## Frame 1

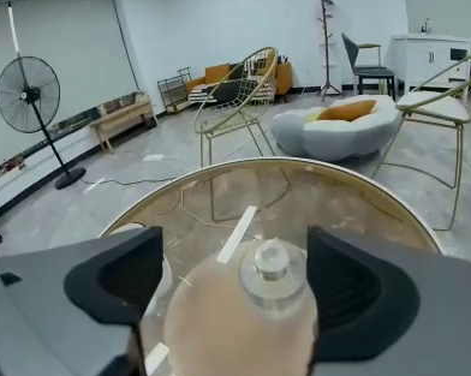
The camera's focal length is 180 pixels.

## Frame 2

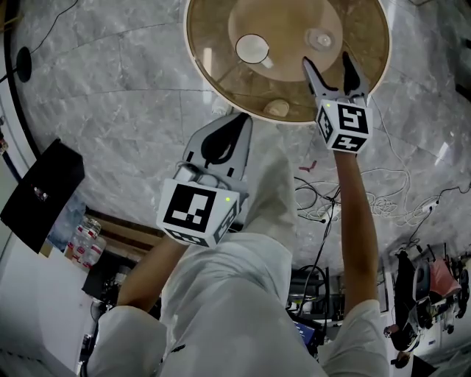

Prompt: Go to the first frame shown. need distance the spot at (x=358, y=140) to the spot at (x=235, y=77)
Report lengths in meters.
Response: 2.7

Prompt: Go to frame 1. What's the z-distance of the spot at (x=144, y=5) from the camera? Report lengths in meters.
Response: 2.0

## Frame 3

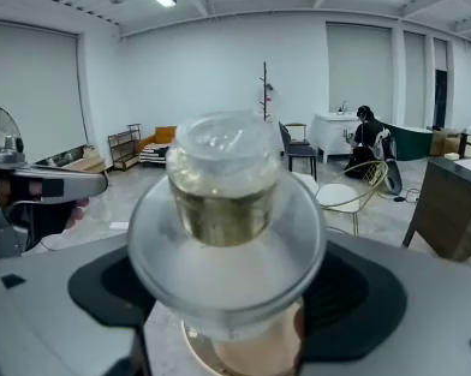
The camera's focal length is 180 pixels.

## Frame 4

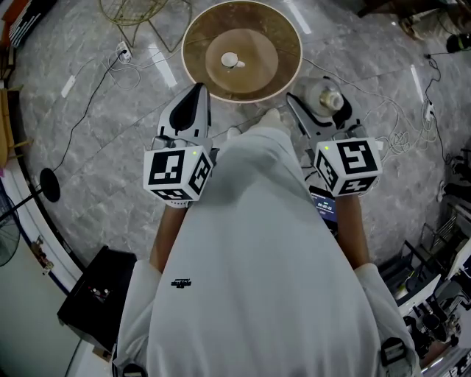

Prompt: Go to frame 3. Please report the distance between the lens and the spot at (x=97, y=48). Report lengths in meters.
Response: 2.1

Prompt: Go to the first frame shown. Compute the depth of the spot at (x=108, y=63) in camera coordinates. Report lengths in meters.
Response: 2.1

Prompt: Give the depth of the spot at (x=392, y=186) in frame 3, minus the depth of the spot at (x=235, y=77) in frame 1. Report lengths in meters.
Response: -0.8

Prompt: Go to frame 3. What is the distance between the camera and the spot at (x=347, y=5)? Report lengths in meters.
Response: 1.8

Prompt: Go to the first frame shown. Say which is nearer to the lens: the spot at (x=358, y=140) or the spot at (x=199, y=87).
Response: spot at (x=358, y=140)

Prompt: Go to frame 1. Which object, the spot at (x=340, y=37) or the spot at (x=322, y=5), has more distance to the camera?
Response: spot at (x=340, y=37)

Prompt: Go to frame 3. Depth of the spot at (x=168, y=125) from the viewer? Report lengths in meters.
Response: 3.4

